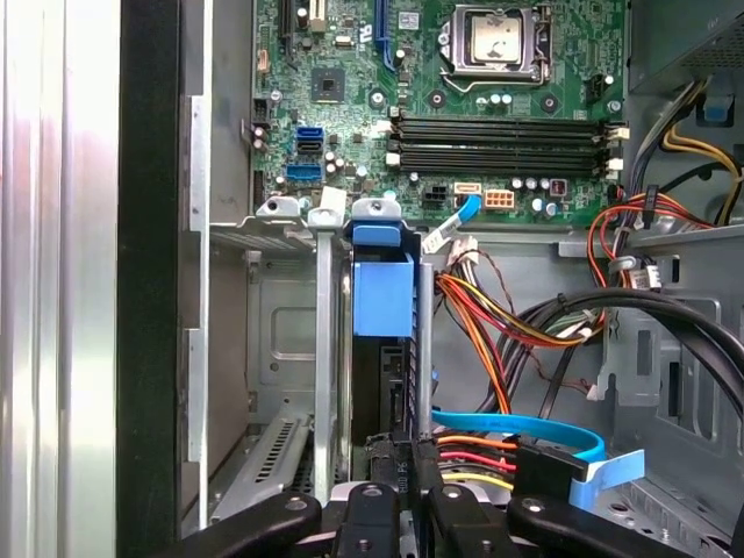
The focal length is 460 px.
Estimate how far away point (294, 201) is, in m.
0.16
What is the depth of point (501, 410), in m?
0.27
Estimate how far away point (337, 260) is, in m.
0.17
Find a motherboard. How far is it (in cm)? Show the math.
Pixel: (422, 104)
Opposite edges: (254, 109), (622, 113)
Apparent size = sqrt((622 - 254)^2 + (113 - 109)^2) = 368 px
Physical size ≈ 24.9 cm
Distance from the camera = focal length * physical size / apparent size = 460 * 24.9 / 368 = 31.1 cm
